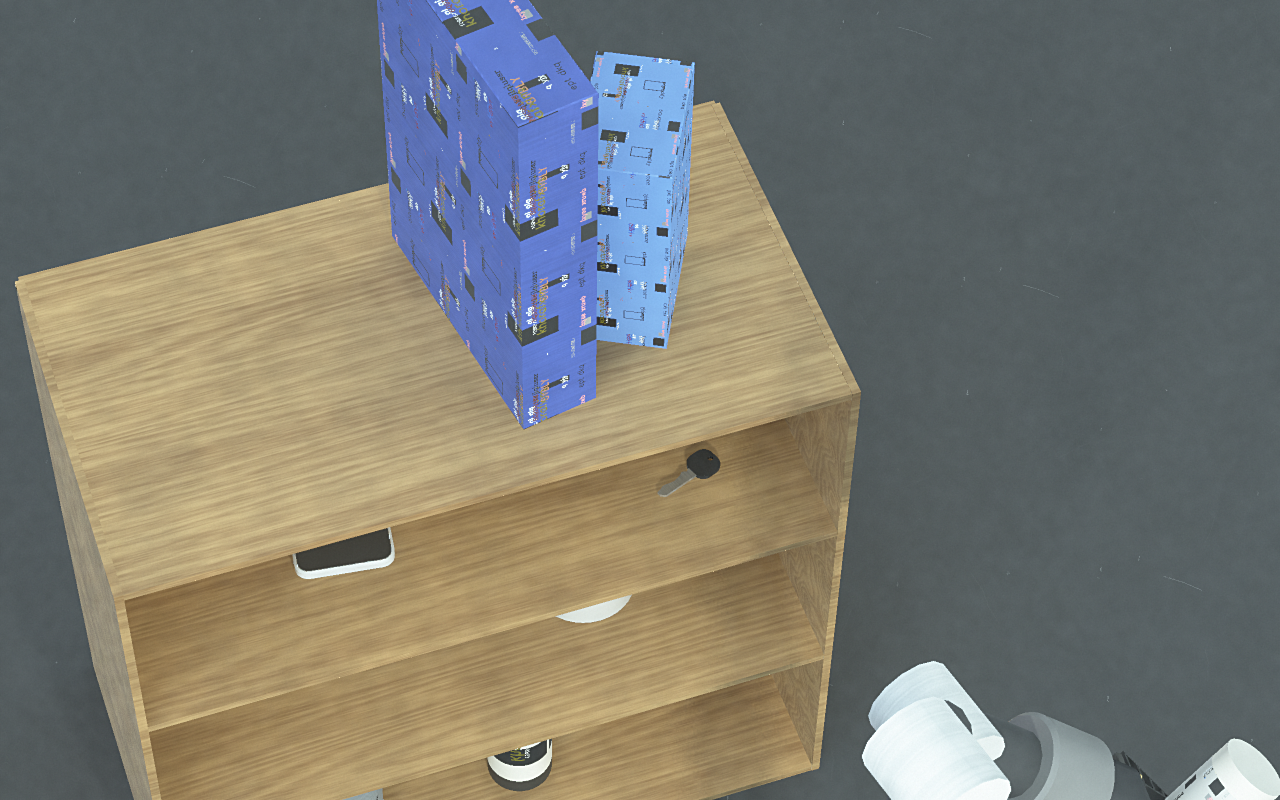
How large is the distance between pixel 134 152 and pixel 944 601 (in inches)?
32.58

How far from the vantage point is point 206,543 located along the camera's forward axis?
7.161ft

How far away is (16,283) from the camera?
7.568 feet

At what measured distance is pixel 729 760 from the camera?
2642 millimetres

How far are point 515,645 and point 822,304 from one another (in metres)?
0.542

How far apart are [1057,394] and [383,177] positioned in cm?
61.6

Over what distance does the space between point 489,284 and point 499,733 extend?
1.401ft

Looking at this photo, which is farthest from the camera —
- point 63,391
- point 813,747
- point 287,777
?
point 813,747

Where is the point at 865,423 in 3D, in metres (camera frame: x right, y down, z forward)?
(0.187, 0.019, 2.846)

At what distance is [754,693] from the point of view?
2.679m

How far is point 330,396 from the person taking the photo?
225.4 centimetres

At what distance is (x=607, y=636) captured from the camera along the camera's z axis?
2.521 m

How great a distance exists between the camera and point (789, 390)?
7.426 ft

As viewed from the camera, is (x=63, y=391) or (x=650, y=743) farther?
(x=650, y=743)

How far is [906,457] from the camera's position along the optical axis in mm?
2826

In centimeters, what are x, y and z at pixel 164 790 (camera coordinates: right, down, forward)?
(-33.7, 27.7, 243.7)

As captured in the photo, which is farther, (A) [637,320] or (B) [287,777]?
(B) [287,777]
